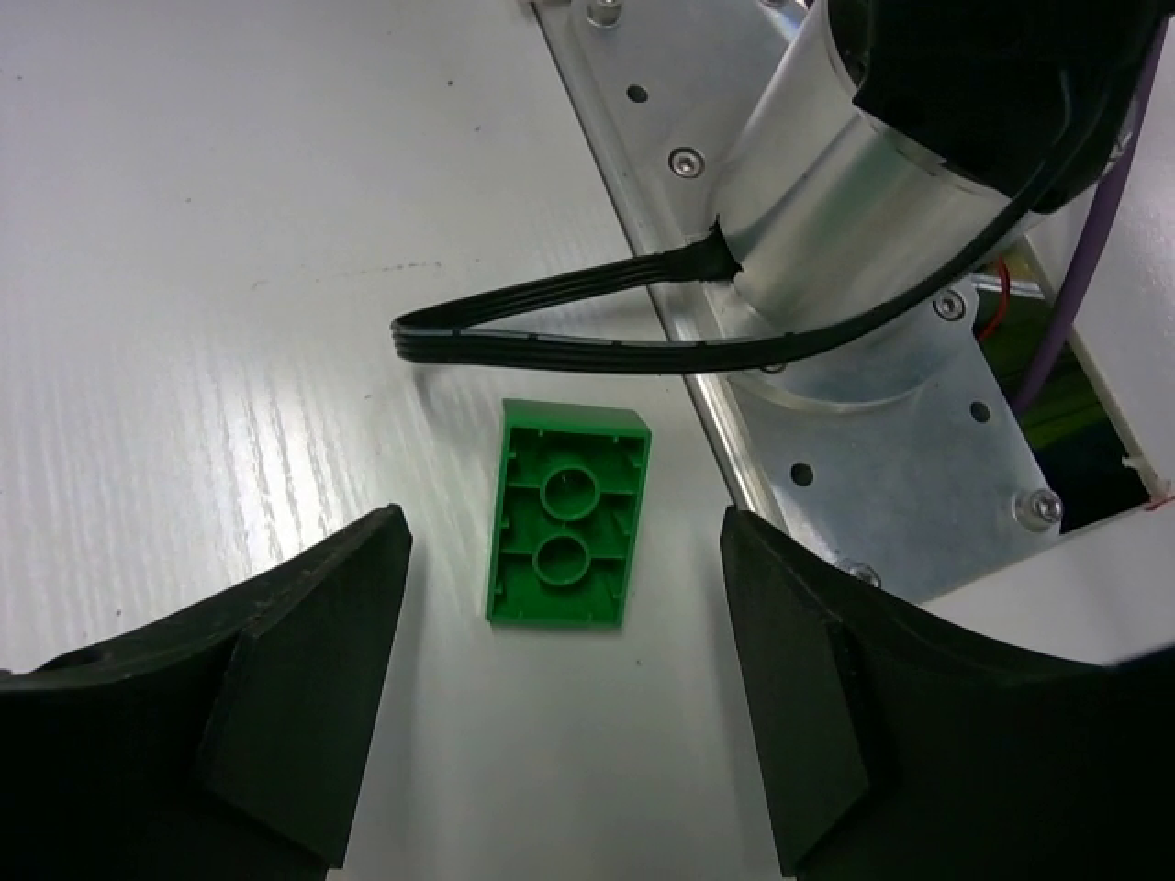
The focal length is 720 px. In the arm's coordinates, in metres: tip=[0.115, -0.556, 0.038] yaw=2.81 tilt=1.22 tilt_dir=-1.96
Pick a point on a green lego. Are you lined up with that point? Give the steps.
Green lego: pixel (566, 516)
Spot straight below the gripper: (555, 542)
Error right in the image: about 0.001 m
Error up in the image: about 0.006 m
Image right, in the arm's axes = (cos(yaw), sin(yaw)) = (cos(2.81), sin(2.81)) = (-0.946, 0.326)
Image up, in the arm's axes = (-sin(yaw), cos(yaw)) = (-0.326, -0.946)
Move = error right * image right + error up * image up = 0.001 * (-0.946, 0.326) + 0.006 * (-0.326, -0.946) = (-0.003, -0.005) m
Goal = tip + move = (0.115, -0.556) + (-0.003, -0.005) = (0.112, -0.561) m
Length of the move = sqrt((-0.003)^2 + (-0.005)^2) = 0.006 m
Lined up (within 0.02 m)? 0.006 < 0.02, so yes
